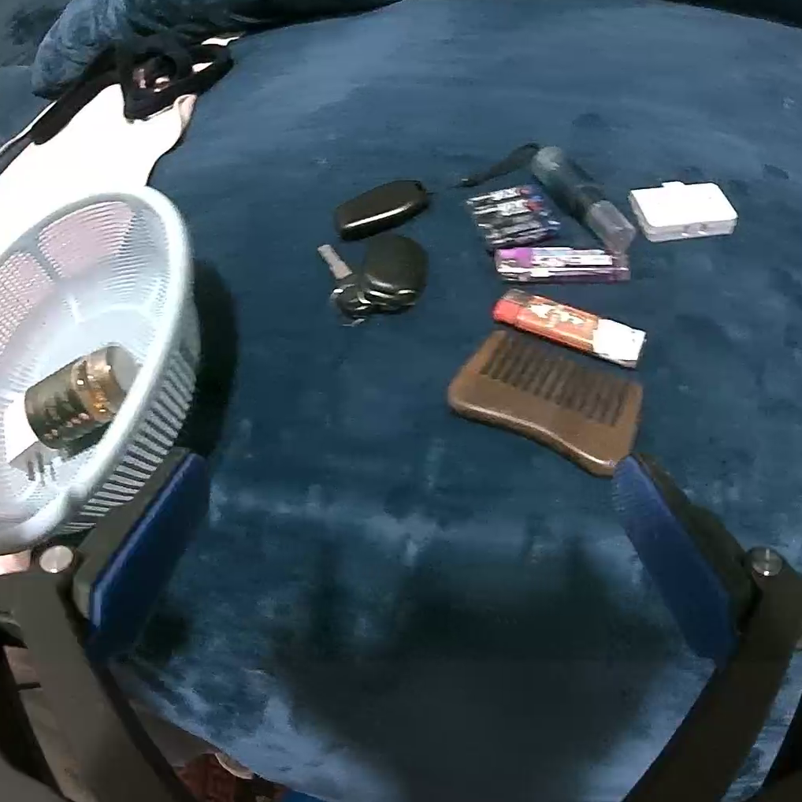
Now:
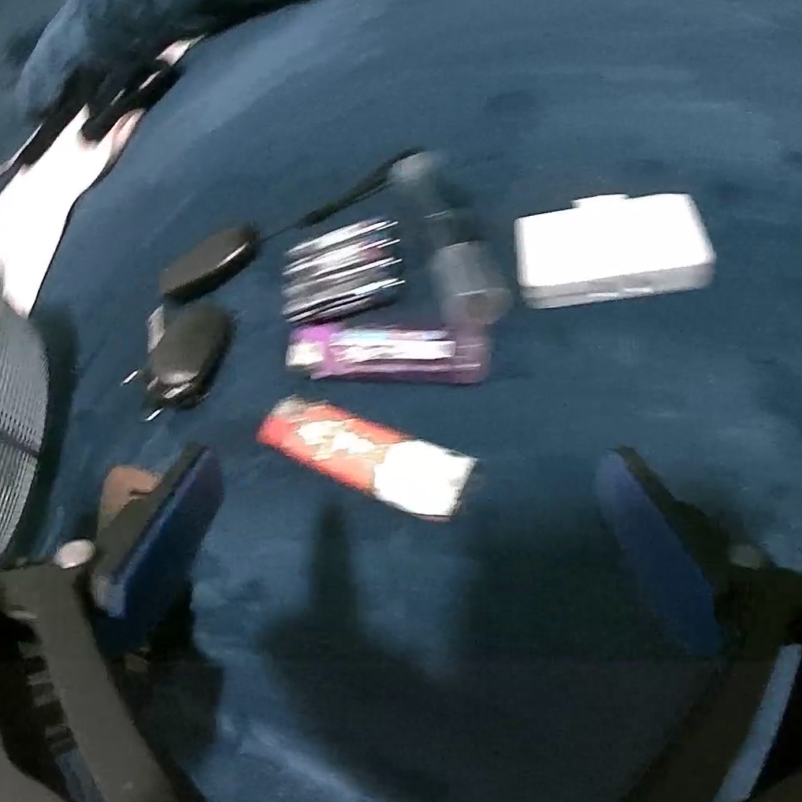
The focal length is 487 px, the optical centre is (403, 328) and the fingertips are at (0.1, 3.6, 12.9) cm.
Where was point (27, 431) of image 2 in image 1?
[191, 352]
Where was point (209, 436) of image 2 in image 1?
[437, 327]
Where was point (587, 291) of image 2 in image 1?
[679, 231]
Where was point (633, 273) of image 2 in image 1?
[702, 222]
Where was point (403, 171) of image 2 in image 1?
[541, 157]
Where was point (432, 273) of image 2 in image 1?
[590, 217]
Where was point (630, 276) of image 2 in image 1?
[701, 224]
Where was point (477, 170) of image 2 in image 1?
[585, 162]
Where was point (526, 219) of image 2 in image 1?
[635, 191]
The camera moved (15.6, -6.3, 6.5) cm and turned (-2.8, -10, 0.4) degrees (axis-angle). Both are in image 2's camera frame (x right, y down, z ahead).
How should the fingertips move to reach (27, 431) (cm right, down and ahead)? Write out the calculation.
Same point in image 1: (191, 352)
Lens distortion: too large to triangulate
Depth by eye ≈ 23.0 cm
Right of the camera ≈ -23.2 cm
Down from the camera ≈ 6.4 cm
Offset = (right, down, depth) - fingertips = (-23.2, 6.4, 23.0) - (0.1, 3.6, 12.9) = (-23.3, 2.8, 10.1) cm
If I closed now, would that point be between the fingertips? no
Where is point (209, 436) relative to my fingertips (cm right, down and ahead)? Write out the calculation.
Same point in image 1: (437, 327)
Lens distortion: significant, but it mostly cancels in the depth
Without the rotation = (437, 327) rotated by (2.8, 10, -0.4) degrees = (524, 302)
Parallax in x = 524 - 209 = 315 px
Pixels from centre = 524 - 403 = 121 px
Depth = (focal length · move right - pixels from centre · move ahead) / parallax = (487 · 15.6 - 121 · 6.5) / 315 = (7597.2 - 786.5) / 315 = 6810.7 / 315 = 21.6 cm
Right of the camera ≈ -9.3 cm
Down from the camera ≈ 5.2 cm
Offset = (right, down, depth) - fingertips = (-9.3, 5.2, 21.6) - (0.1, 3.6, 12.9) = (-9.4, 1.6, 8.7) cm
If I closed now, would that point be between the fingertips? no
